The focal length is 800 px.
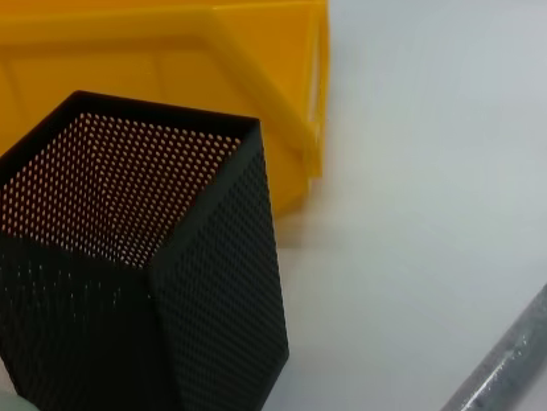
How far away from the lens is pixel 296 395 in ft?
0.98

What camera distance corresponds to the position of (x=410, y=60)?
0.48 metres

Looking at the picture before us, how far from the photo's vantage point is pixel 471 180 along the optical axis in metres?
0.39

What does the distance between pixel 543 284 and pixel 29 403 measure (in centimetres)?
20.4

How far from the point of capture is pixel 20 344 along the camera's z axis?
245 mm

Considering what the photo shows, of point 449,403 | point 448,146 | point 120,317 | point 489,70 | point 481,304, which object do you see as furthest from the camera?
point 489,70

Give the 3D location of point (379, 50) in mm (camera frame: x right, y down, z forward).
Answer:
(64, -94, 495)

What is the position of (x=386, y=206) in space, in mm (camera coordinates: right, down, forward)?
(52, 1, 379)

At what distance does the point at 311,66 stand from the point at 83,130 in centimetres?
13.2

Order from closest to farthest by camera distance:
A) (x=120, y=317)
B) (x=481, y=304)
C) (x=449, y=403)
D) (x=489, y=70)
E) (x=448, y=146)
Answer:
(x=120, y=317), (x=449, y=403), (x=481, y=304), (x=448, y=146), (x=489, y=70)

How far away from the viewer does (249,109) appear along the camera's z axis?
31.8 centimetres

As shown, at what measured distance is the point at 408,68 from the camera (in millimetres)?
474

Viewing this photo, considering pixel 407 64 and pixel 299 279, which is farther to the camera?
pixel 407 64

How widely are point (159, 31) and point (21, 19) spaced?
5.4cm

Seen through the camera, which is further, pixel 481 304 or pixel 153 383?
pixel 481 304

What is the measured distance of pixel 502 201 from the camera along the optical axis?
37.4 centimetres

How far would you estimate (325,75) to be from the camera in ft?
1.36

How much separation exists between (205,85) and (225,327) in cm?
10.7

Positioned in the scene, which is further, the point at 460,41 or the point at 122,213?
the point at 460,41

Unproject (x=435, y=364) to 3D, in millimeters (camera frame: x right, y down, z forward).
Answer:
(59, 59, 306)

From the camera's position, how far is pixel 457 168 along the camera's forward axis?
1.302ft

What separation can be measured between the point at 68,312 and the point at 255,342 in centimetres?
7.6
